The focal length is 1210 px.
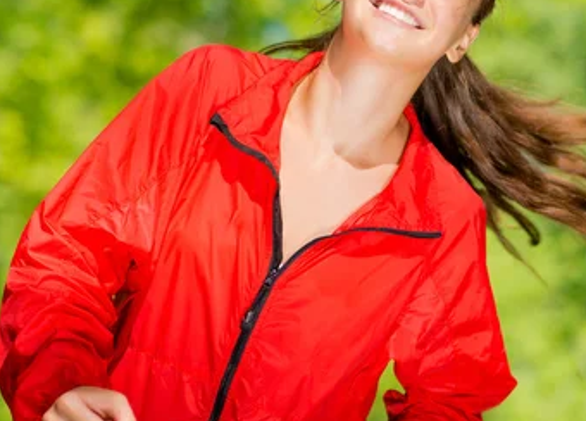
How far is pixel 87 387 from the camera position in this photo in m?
1.52

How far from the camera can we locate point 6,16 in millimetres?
12884

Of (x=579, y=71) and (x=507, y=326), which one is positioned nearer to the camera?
(x=507, y=326)

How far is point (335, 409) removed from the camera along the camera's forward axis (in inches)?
70.1

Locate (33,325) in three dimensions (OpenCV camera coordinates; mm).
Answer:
(-344, 152, 1585)

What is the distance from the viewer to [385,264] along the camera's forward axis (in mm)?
1800

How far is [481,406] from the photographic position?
1924 mm

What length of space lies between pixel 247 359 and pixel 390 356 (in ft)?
0.81

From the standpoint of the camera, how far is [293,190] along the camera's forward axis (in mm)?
1825

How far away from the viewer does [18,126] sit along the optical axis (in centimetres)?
1279

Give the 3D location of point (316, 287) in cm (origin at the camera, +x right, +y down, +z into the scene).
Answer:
(3, 11, 174)

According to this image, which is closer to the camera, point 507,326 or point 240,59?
point 240,59

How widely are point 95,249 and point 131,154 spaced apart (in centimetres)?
16

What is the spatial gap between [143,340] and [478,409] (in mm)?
557

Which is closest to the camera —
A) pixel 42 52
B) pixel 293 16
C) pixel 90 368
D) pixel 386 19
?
pixel 90 368

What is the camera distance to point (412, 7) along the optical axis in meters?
1.84

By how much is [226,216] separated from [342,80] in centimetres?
31

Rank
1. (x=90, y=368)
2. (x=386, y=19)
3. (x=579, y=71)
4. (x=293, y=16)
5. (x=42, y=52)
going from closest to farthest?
(x=90, y=368)
(x=386, y=19)
(x=293, y=16)
(x=42, y=52)
(x=579, y=71)

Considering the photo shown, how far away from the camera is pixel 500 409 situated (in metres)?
10.6

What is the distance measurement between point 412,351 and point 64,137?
423 inches

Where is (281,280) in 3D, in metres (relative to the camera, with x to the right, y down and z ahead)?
(-0.02, 0.10, 1.73)

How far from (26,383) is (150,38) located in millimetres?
9277

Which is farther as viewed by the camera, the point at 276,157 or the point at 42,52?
the point at 42,52
